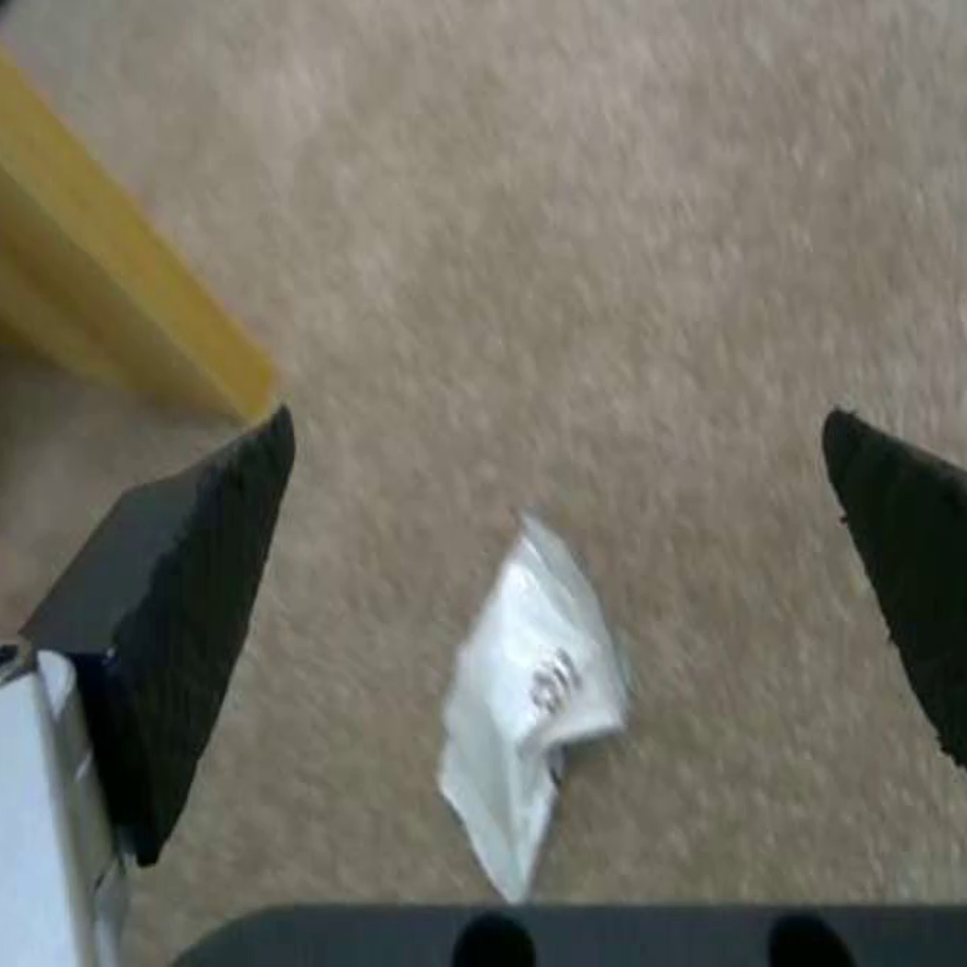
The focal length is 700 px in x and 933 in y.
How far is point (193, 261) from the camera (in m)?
0.457
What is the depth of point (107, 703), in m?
0.076
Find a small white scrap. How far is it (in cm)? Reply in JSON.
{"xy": [529, 692], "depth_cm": 23.7}
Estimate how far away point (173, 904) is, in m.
0.275
